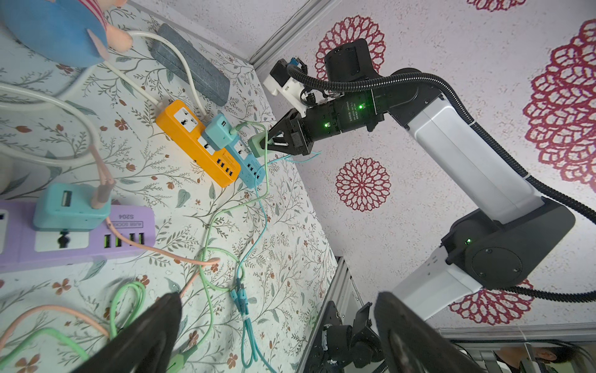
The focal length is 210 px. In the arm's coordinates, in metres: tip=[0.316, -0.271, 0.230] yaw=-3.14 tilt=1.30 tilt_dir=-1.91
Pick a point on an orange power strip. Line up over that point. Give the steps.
Orange power strip: at (177, 121)
Going straight down, the gripper lands at: (109, 333)
Offset right in the image ≈ -0.035 m (measured parallel to the ground, though from here the point appears right of the landing spot)
Offset up in the image ≈ 0.259 m
Image right, in the arm's axes = (cos(yaw), sin(yaw)) = (cos(-3.14), sin(-3.14)) = (-1.000, -0.002)
Image up, in the arm's axes = (-sin(yaw), cos(yaw)) = (0.002, -1.000)
Move = offset right · image right + offset up · image up = -0.035 · (-1.000, -0.002) + 0.259 · (0.002, -1.000) = (0.036, -0.259) m
New position = tip + move = (0.316, -0.271) + (0.036, -0.259) = (0.352, -0.530) m
Length of the move = √(0.036² + (-0.259)²) = 0.261 m
Lined up to begin with (within 0.02 m)? 0.261 ≥ 0.02, so no
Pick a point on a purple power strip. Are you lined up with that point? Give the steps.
Purple power strip: at (36, 257)
Going straight down, the gripper lands at: (109, 333)
Offset right in the image ≈ -0.081 m
Offset up in the image ≈ 0.042 m
Image right, in the arm's axes = (cos(yaw), sin(yaw)) = (cos(-3.14), sin(-3.14)) = (-1.000, -0.002)
Image up, in the arm's axes = (-sin(yaw), cos(yaw)) = (0.002, -1.000)
Move = offset right · image right + offset up · image up = -0.081 · (-1.000, -0.002) + 0.042 · (0.002, -1.000) = (0.081, -0.042) m
New position = tip + move = (0.316, -0.271) + (0.081, -0.042) = (0.397, -0.313) m
Length of the move = √(0.081² + (-0.042)²) = 0.091 m
Lined up (within 0.02 m)? 0.091 ≥ 0.02, so no
